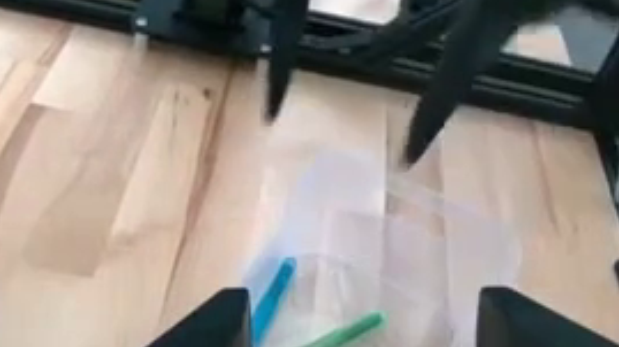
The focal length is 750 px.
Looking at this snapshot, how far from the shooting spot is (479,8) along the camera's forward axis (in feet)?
0.825

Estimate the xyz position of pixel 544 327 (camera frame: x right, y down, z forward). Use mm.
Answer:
(28, 19, 90)

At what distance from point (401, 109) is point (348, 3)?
170 millimetres

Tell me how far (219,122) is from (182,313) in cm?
19.0

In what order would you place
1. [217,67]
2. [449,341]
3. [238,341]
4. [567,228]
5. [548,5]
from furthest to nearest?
1. [217,67]
2. [567,228]
3. [449,341]
4. [548,5]
5. [238,341]

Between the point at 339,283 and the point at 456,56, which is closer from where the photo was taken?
the point at 456,56

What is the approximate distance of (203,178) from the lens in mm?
545

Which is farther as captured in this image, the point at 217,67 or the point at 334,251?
the point at 217,67

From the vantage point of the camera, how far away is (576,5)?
0.810 ft

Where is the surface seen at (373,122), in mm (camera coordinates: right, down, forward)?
(55, -43, 638)

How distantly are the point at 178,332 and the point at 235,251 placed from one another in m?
0.412

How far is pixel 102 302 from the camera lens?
1.464 ft

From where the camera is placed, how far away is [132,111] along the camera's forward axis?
1.919 ft

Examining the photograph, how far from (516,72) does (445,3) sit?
0.118 metres

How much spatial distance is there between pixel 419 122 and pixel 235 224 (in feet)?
0.892

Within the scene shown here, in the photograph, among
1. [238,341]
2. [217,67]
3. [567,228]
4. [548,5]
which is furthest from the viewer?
[217,67]

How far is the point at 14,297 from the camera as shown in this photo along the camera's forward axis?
0.437 metres

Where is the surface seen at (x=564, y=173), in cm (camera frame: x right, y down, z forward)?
(22.1, 0.0, 64.7)

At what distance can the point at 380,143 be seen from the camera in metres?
0.618

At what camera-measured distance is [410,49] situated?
0.670 metres

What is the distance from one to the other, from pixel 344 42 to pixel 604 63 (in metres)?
0.238

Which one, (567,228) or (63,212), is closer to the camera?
(63,212)

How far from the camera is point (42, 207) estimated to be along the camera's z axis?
491 millimetres
